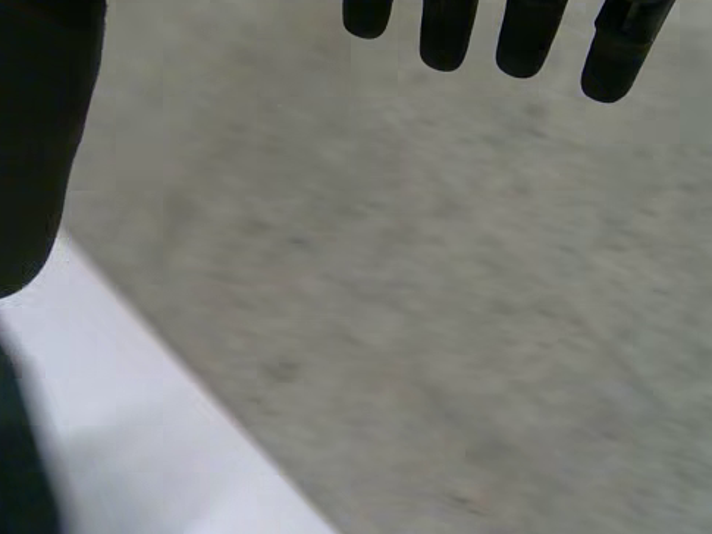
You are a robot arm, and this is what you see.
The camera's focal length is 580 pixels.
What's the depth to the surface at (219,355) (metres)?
around 0.561 m
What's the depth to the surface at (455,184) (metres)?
around 0.518 m
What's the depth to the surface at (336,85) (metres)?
around 0.530 m
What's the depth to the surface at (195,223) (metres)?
around 0.557 m
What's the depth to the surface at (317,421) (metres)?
around 0.549 m
